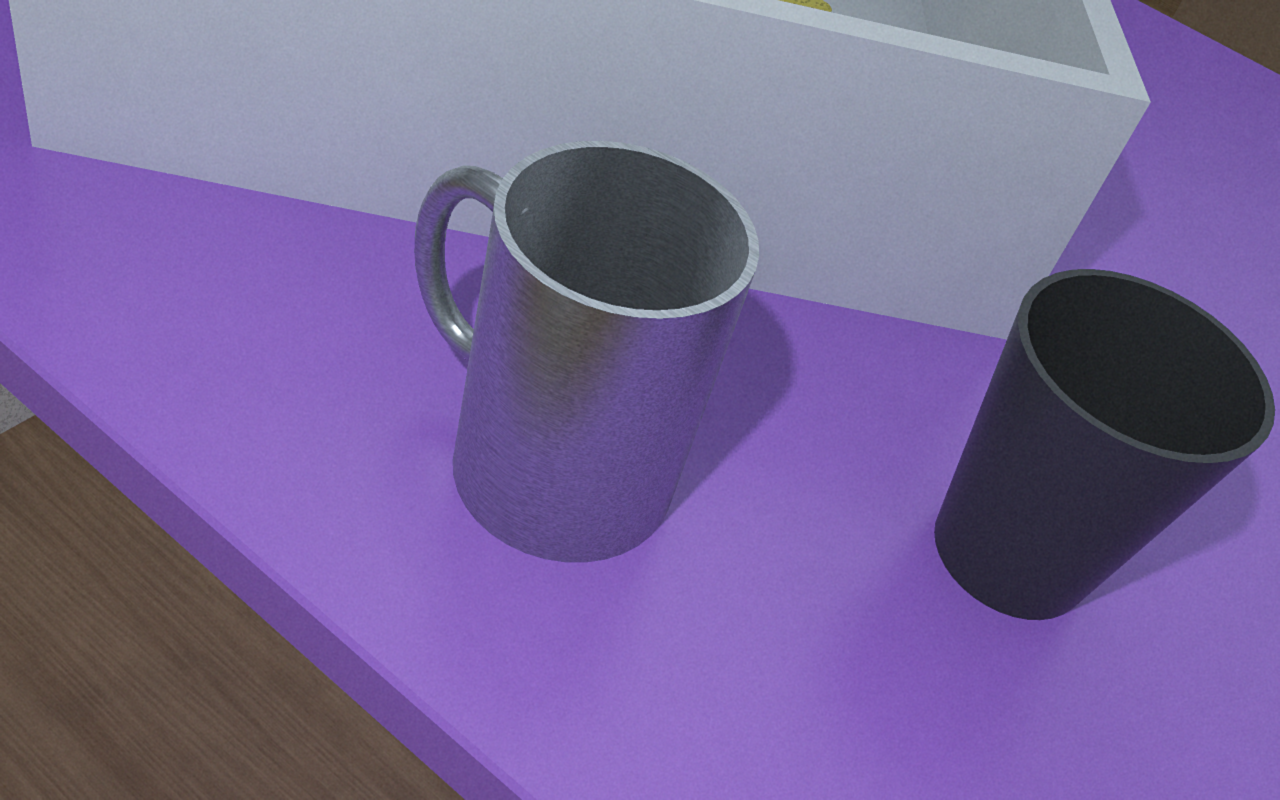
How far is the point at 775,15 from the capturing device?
1.448 ft

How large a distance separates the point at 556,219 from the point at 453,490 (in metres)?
0.097

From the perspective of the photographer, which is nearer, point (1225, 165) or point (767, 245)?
point (767, 245)

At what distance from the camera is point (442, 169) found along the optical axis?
493mm

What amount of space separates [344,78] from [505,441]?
0.166m

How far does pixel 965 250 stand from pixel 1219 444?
13.9 centimetres

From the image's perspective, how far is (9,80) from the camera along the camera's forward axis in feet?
1.704

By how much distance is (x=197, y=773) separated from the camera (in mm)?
1134

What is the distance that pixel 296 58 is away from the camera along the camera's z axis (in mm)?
462

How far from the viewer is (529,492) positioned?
394 mm

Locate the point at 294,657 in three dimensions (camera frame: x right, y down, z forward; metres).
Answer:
(-0.331, 0.246, 1.229)

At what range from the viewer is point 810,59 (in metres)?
0.451

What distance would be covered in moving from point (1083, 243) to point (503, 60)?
0.297 meters

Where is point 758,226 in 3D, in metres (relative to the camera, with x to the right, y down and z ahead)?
(0.047, -0.068, 0.505)

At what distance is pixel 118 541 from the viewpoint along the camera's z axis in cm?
127.5

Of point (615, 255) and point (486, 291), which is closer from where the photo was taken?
point (486, 291)

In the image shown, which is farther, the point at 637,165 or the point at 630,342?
the point at 637,165

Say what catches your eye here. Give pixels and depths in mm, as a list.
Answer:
- cup [1073, 473]: 379 mm
